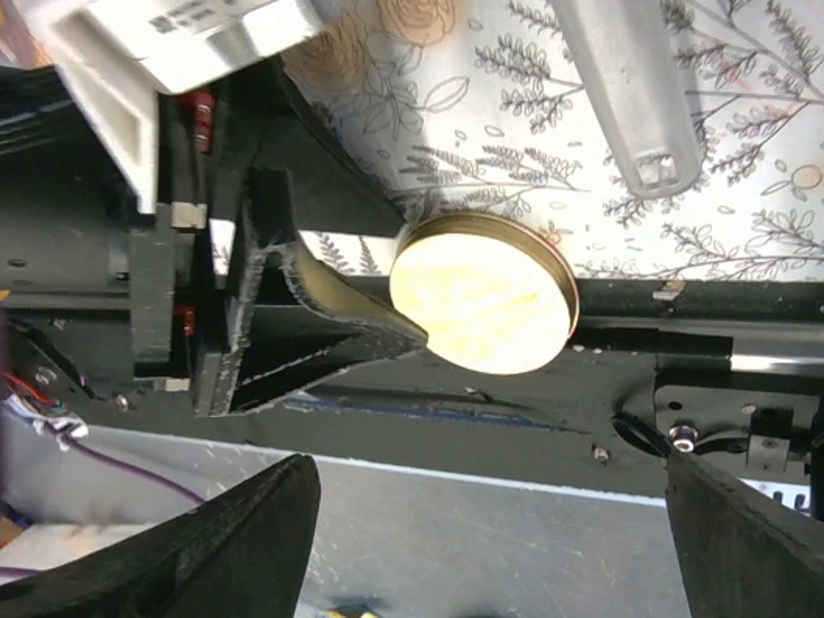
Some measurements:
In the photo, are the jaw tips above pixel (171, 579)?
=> yes
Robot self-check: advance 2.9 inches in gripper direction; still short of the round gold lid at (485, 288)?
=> yes
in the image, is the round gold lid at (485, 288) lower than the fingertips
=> no
